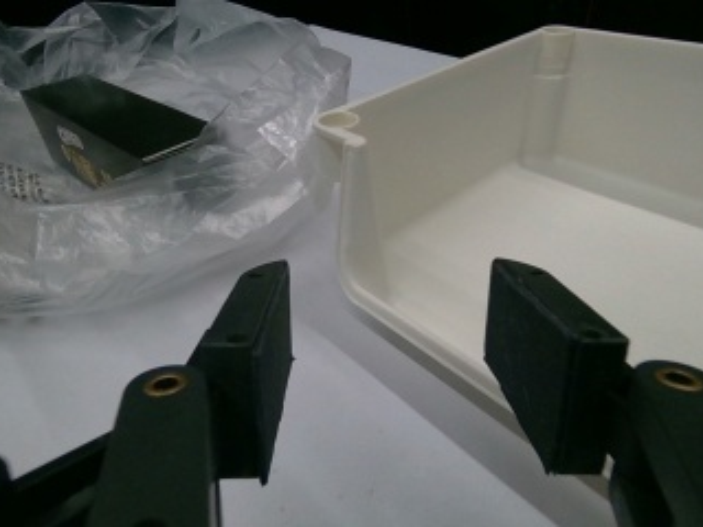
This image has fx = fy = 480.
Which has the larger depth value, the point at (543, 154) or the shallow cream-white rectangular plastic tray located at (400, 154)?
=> That would be the point at (543, 154).
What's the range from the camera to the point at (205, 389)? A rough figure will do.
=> It's about 7 cm away.
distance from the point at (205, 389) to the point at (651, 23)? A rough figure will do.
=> Close to 195 cm.
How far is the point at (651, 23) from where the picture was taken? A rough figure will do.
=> Estimated at 155 cm.
